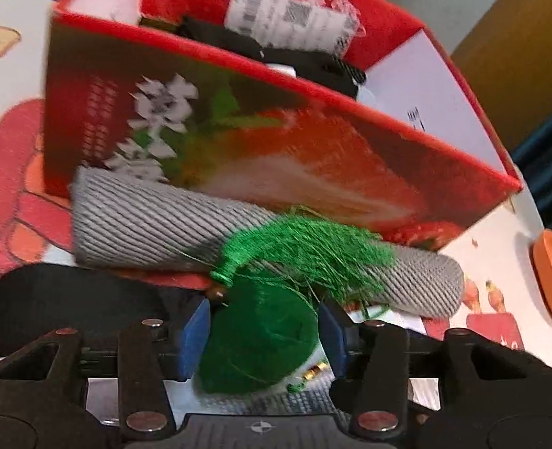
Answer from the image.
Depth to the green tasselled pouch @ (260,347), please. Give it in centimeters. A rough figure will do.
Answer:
It's about 16 centimeters away.
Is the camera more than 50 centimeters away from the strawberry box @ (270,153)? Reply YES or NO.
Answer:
NO
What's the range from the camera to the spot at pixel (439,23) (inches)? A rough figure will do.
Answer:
Depth: 30 inches.
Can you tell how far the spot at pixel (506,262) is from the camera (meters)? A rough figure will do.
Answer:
The depth is 0.42 meters.
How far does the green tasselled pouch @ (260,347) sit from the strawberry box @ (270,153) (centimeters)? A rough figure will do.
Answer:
About 10 centimeters apart.
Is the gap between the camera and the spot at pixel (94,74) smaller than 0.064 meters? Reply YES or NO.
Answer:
NO
